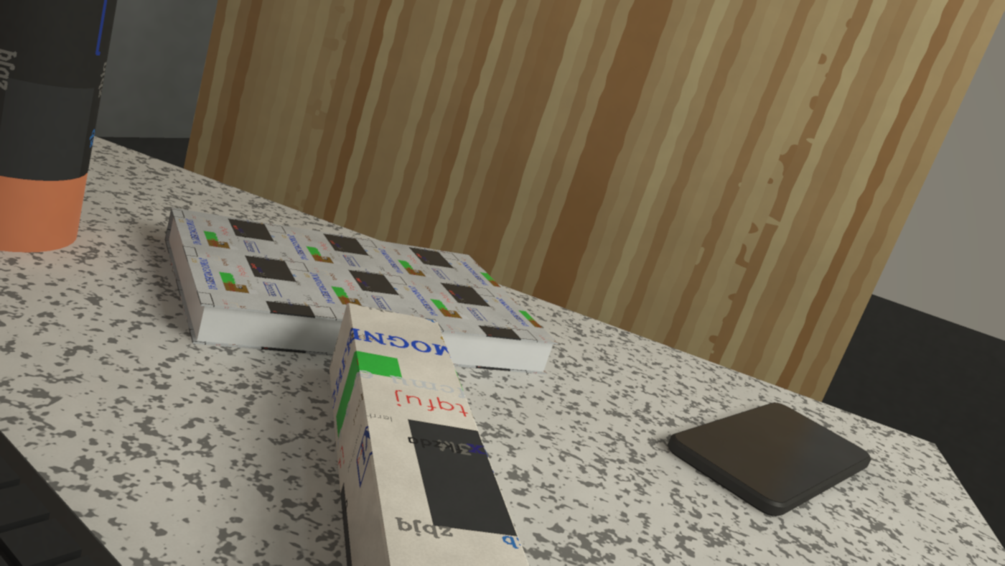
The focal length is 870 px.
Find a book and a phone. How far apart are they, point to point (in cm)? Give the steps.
Book: pixel (328, 271), depth ≈ 50.9 cm
Phone: pixel (769, 456), depth ≈ 48.9 cm
Difference in the image plane ≈ 27.1 cm
Depth difference = 50.9 − 48.9 = 2.0 cm
Distance = √(difference in the image plane² + depth difference²) = √(27.1² + 2.0²) = 27.2 cm
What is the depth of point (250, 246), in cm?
50.9
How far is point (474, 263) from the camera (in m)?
0.613
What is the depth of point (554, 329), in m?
0.603
